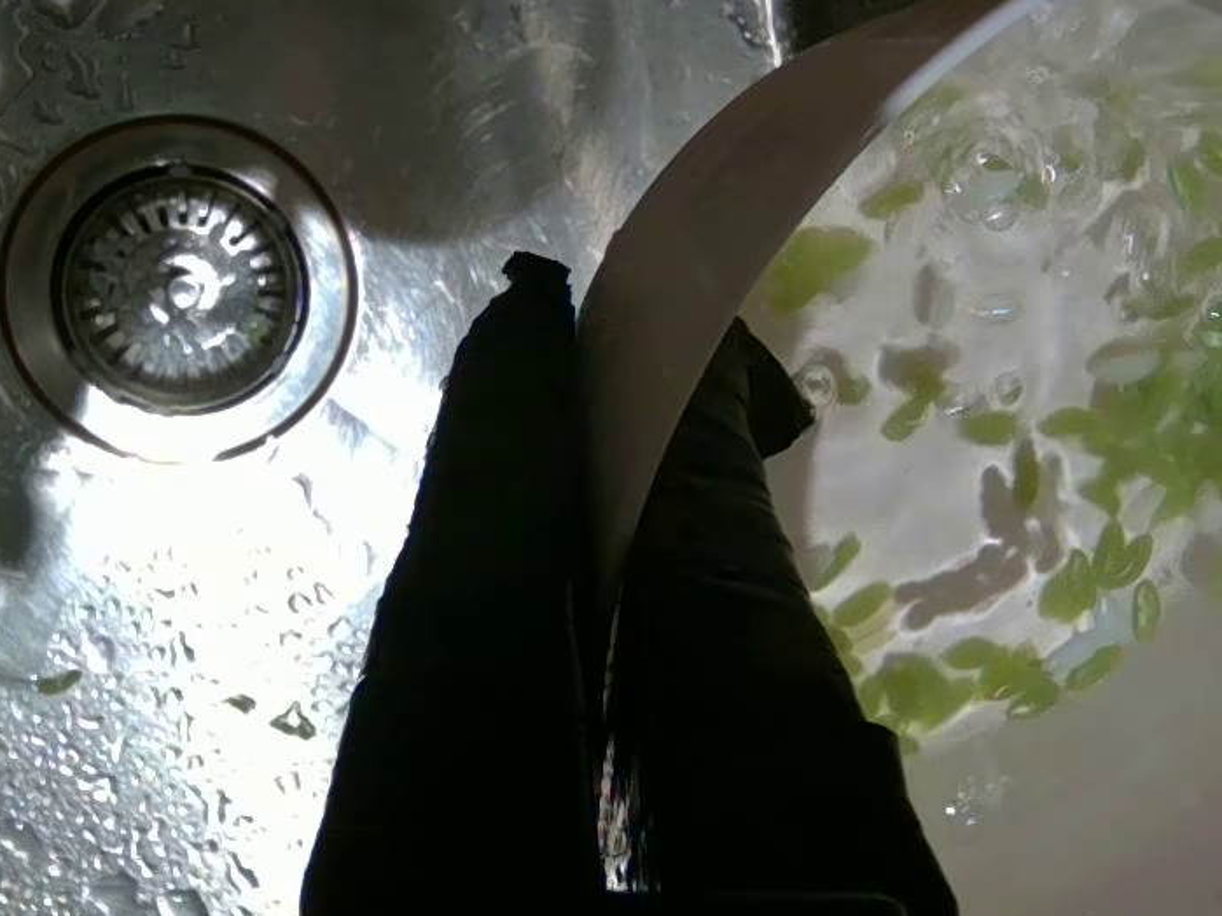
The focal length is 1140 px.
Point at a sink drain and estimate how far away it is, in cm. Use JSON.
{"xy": [175, 257], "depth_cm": 37.9}
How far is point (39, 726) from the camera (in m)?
0.399
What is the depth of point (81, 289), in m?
0.372
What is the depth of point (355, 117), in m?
0.380
